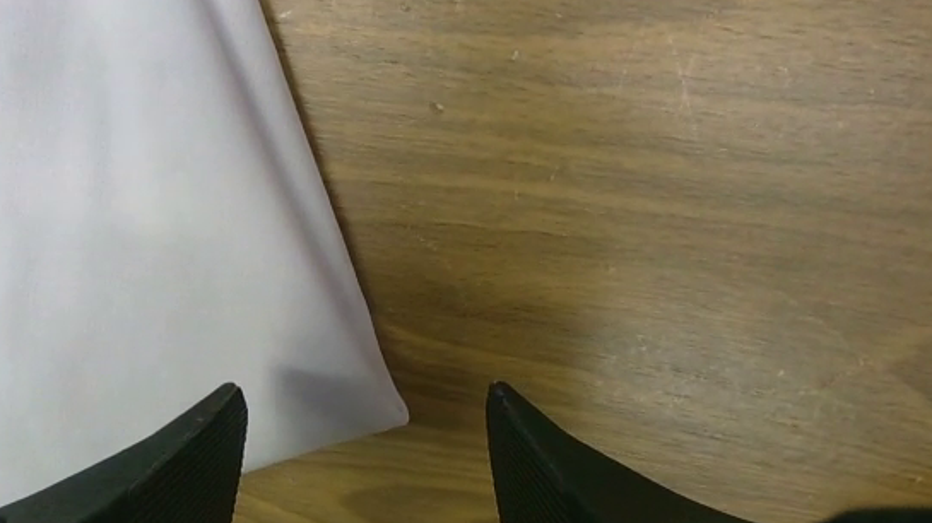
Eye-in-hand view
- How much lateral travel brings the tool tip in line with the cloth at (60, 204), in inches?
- 3.1 inches left
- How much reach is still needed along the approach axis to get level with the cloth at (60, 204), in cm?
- Approx. 5.4 centimeters
